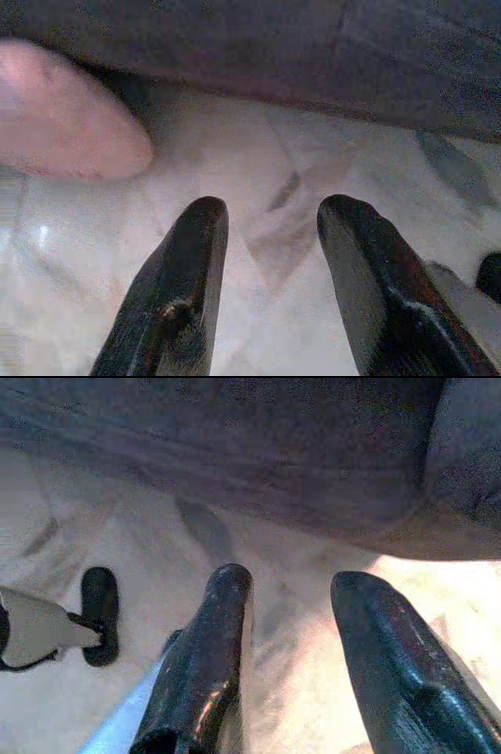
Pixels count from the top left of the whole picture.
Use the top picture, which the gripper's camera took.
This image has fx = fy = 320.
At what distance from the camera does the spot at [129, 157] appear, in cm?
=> Close to 62.0 cm.
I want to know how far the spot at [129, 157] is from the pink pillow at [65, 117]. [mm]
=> approx 169 mm
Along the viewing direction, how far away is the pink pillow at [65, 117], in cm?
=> About 45.9 cm.
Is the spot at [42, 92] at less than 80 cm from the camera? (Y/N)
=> Y.
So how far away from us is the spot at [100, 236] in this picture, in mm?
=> 694 mm.
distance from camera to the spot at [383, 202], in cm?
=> Close to 63.8 cm.
